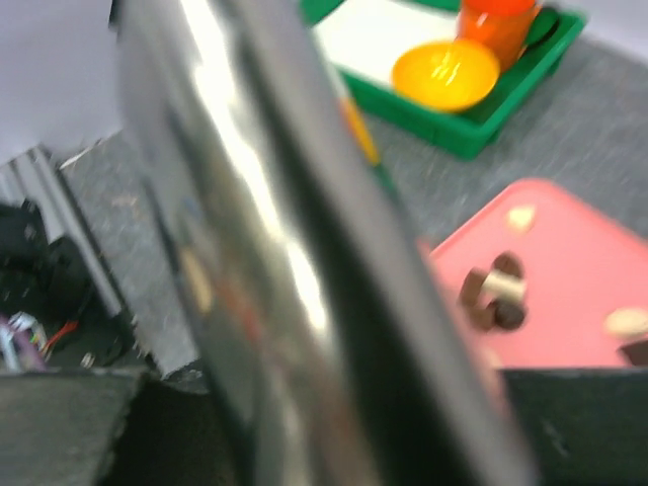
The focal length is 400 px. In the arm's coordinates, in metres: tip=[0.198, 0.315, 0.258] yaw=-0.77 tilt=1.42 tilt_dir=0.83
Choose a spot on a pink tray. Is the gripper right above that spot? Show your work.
Pink tray: pixel (585, 263)
Going straight down, the gripper lands at: (361, 409)
Gap right in the picture ≈ 0.230 m
Gap up in the picture ≈ 0.126 m
Picture right, in the arm's axes = (cos(yaw), sin(yaw)) = (cos(-0.77), sin(-0.77)) = (0.718, -0.696)
Picture up, in the arm's axes = (-sin(yaw), cos(yaw)) = (0.696, 0.718)
Move = gap right * picture right + gap up * picture up = 0.230 * (0.718, -0.696) + 0.126 * (0.696, 0.718) = (0.253, -0.070) m
Target = tip + move = (0.198, 0.315) + (0.253, -0.070) = (0.451, 0.245) m
Distance to move = sqrt(0.253^2 + (-0.070)^2) = 0.263 m
Lined up (within 0.02 m)? 0.263 >= 0.02, so no
